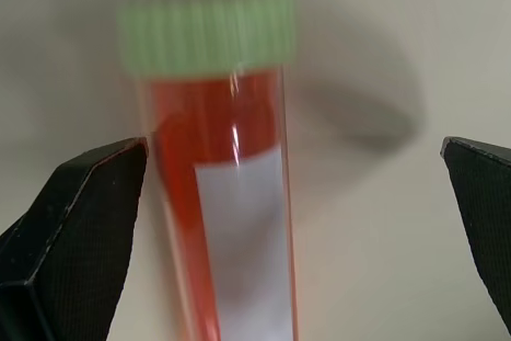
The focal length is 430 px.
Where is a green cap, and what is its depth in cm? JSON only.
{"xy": [218, 36], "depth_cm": 7.9}
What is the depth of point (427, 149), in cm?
12.4
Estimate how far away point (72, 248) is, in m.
0.064
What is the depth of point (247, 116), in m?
0.085
